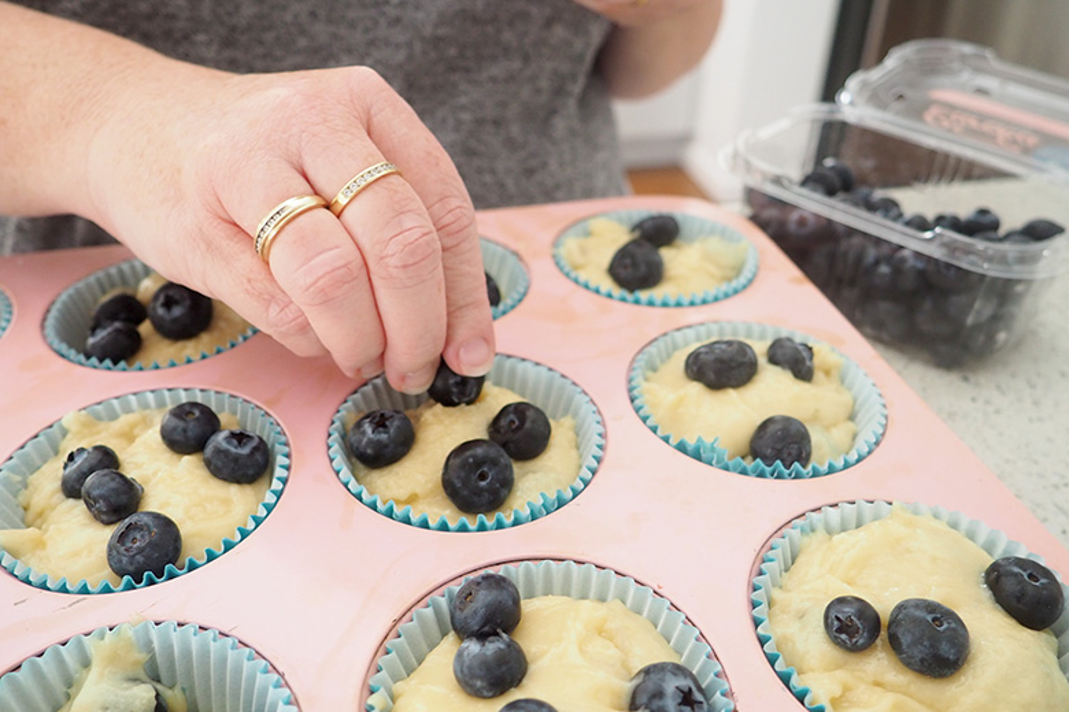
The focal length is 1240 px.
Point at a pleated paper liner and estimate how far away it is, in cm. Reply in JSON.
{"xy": [511, 379], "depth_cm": 34.5}
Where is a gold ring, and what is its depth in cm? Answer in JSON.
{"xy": [283, 221], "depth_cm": 27.6}
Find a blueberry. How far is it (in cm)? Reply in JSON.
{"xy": [928, 637], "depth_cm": 25.6}
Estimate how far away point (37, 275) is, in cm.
36.8
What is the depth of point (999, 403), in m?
0.353
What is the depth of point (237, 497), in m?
0.302
